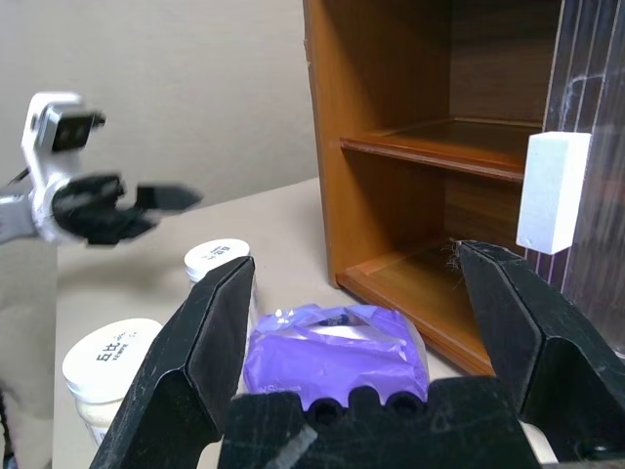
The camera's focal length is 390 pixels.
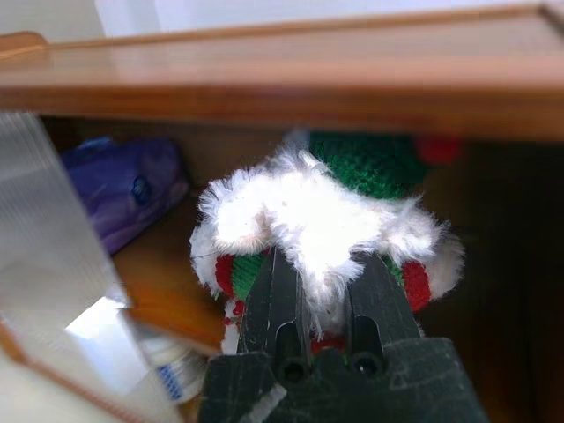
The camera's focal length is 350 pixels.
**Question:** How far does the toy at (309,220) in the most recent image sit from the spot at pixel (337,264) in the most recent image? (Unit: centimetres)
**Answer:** 1.4 cm

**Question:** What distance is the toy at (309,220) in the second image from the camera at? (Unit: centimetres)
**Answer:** 8.9 cm

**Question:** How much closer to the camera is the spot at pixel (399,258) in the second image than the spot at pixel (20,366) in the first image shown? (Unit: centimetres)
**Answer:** 82.2 cm

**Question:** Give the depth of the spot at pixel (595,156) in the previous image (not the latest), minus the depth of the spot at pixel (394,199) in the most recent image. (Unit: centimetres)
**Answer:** 8.1 cm

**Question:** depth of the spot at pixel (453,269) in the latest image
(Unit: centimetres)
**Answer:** 11.5 cm

